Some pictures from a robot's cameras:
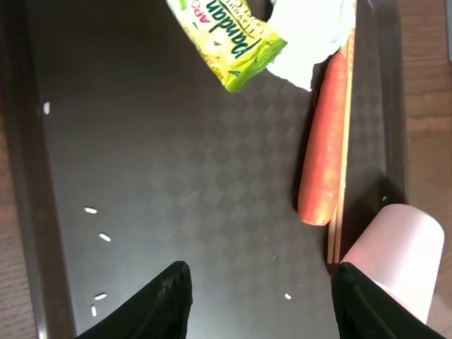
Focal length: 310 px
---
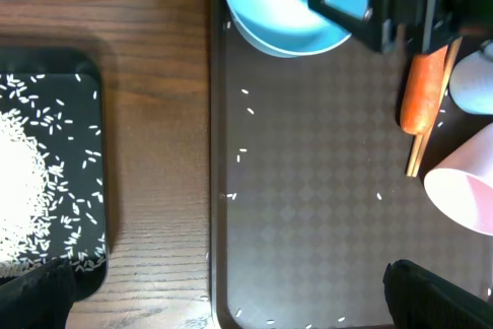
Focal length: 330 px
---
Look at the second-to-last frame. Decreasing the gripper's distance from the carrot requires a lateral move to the right.
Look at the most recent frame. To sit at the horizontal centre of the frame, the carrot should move left.
